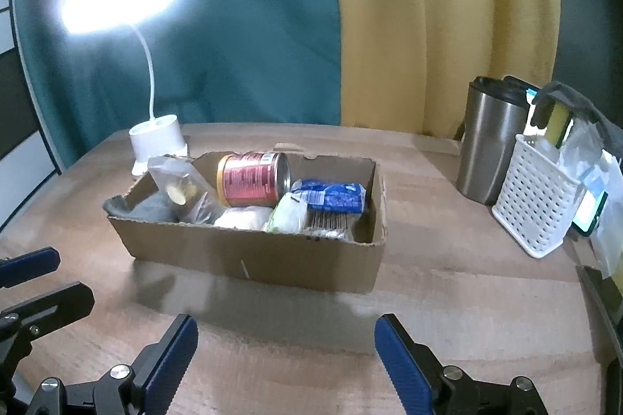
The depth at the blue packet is 23.8 centimeters.
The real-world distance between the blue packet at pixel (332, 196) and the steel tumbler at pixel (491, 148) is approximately 22.5 centimeters.
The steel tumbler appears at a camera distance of 25.0 centimeters.
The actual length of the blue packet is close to 6.6 centimeters.
